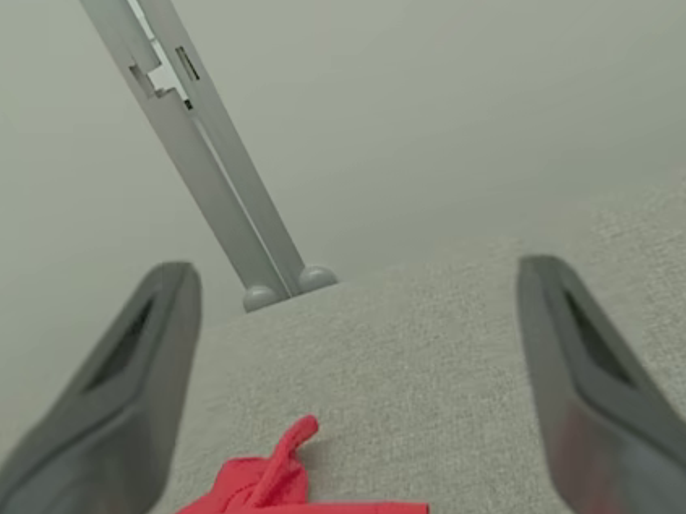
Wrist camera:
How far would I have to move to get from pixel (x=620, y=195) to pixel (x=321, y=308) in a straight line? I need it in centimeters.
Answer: Around 18.7 centimeters, point to point.
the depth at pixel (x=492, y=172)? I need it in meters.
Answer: It's about 0.791 meters away.
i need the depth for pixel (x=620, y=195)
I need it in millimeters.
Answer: Roughly 462 millimeters.
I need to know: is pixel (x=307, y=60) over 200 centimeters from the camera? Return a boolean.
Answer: False
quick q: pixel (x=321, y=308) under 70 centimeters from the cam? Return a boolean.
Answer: True
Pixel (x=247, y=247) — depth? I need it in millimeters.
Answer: 862 millimeters or so.
